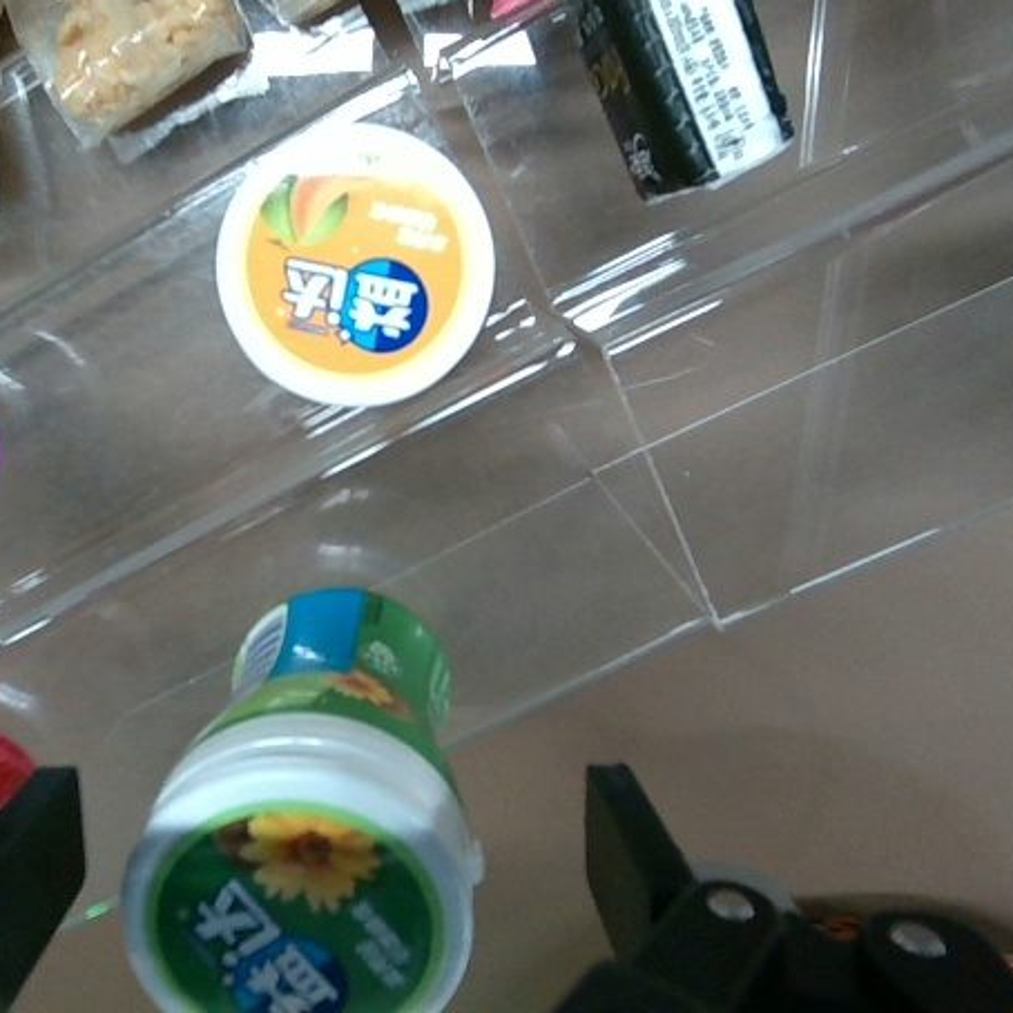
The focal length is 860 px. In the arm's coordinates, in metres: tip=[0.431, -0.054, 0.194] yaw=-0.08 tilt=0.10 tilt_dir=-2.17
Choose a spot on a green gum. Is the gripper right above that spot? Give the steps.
Green gum: pixel (302, 895)
Spot straight below the gripper: (341, 774)
Offset right in the picture ≈ -0.003 m
Offset up in the picture ≈ -0.003 m
Picture right, in the arm's axes = (cos(yaw), sin(yaw)) = (cos(-0.08), sin(-0.08)) = (0.997, -0.080)
Picture up, in the arm's axes = (-sin(yaw), cos(yaw)) = (0.080, 0.997)
Move = offset right * picture right + offset up * picture up = -0.003 * (0.997, -0.080) + (-0.003) * (0.080, 0.997) = (-0.003, -0.003) m
Target = tip + move = (0.431, -0.054) + (-0.003, -0.003) = (0.428, -0.057) m
Distance to move = sqrt((-0.003)^2 + (-0.003)^2) = 0.004 m
Lined up (within 0.02 m)? 0.004 < 0.02, so yes
